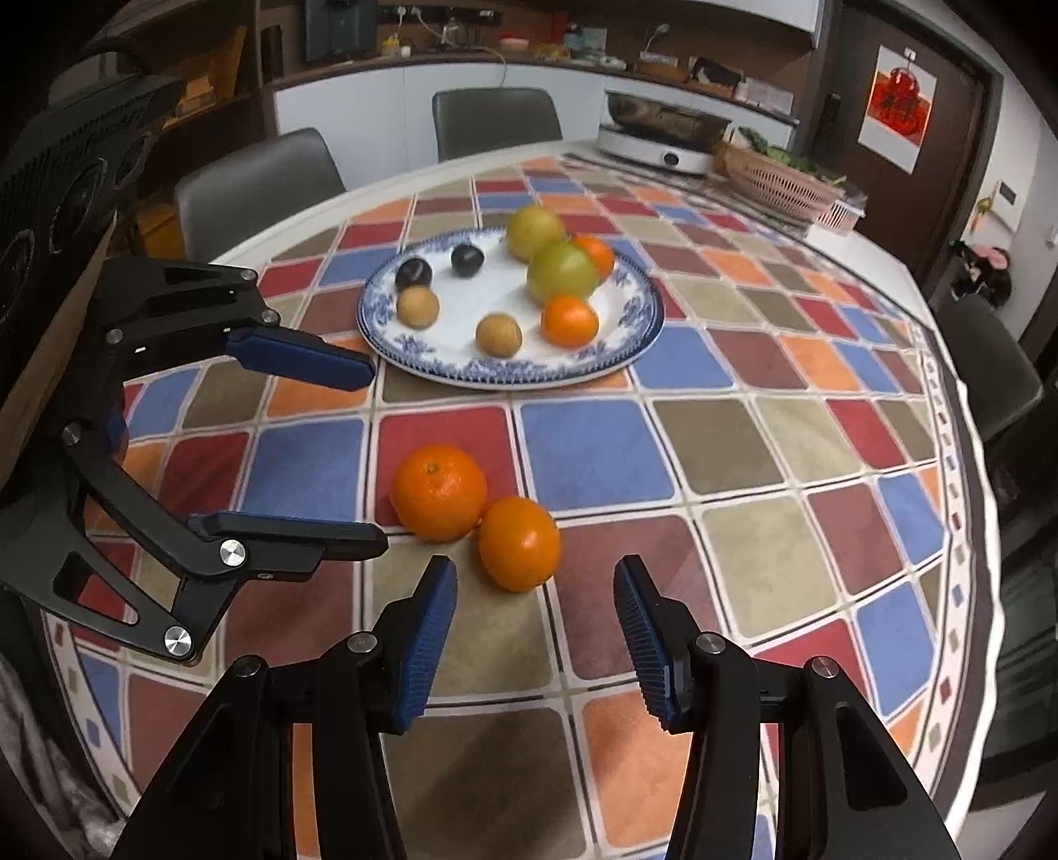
Tell me the width of the orange near (438, 494) in the real world.
A) 17mm
B) 38mm
Answer: B
In terms of distance to the camera, which is greater: the plate or the orange near (438, 494)?
A) the plate
B) the orange
Answer: A
From where this photo was taken, how far away is the green fruit near (534, 228)?
A) 281mm
B) 191mm
Answer: A
